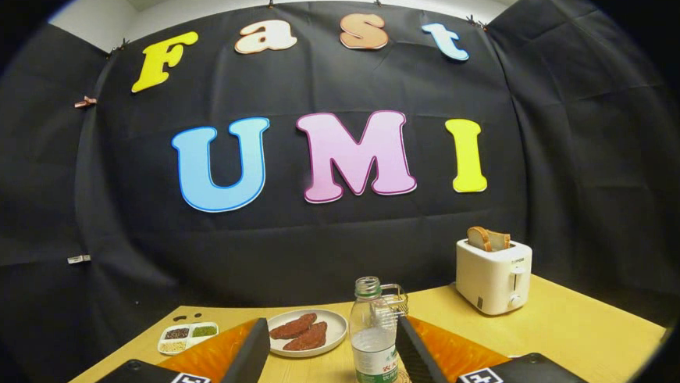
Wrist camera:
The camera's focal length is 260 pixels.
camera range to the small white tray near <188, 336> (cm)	41
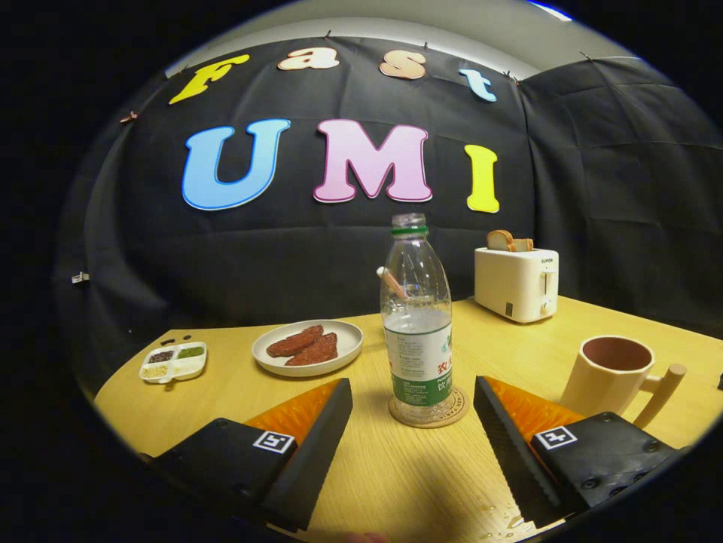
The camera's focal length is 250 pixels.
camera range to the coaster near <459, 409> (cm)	21
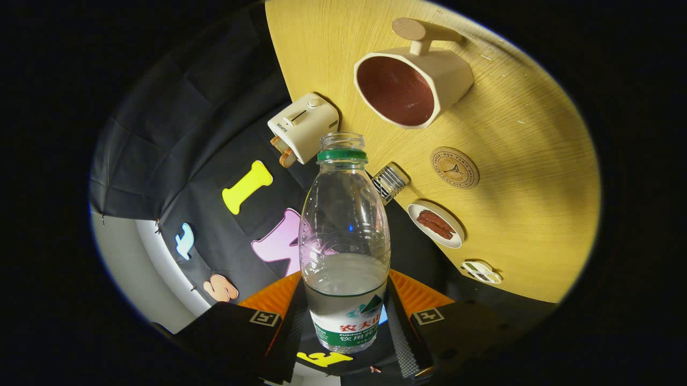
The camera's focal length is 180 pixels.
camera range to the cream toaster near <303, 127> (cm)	36
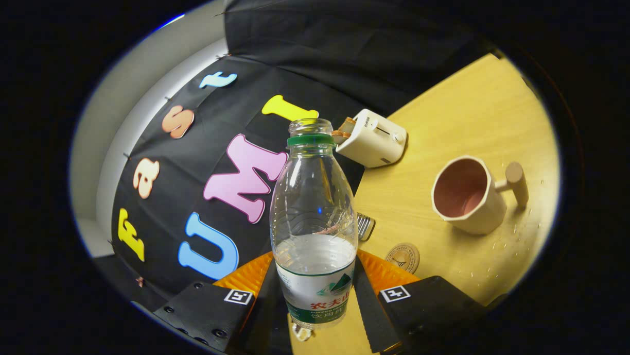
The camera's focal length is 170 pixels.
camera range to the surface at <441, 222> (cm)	23
